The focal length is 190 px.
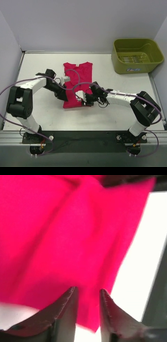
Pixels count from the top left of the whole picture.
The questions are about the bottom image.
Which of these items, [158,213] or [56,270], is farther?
[158,213]

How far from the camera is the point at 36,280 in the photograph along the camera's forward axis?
17.6 cm

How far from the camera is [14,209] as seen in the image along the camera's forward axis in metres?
0.17

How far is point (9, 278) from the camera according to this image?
0.17 meters

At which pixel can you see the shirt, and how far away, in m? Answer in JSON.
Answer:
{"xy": [37, 225], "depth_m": 0.180}

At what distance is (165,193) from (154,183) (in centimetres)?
15.9

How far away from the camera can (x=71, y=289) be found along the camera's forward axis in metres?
0.14

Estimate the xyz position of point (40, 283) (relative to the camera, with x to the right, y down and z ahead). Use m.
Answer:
(-0.039, 0.023, 0.177)

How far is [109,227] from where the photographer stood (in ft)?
0.60

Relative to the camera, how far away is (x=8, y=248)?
171 millimetres

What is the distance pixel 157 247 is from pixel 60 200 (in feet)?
0.62

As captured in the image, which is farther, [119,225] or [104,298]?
[119,225]

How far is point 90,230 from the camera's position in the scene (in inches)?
7.43

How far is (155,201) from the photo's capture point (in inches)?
11.47

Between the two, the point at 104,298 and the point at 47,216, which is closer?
the point at 104,298

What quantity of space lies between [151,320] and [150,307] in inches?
0.98

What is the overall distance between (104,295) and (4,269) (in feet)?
0.32

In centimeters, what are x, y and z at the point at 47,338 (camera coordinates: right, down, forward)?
(-1.2, 2.8, 6.5)
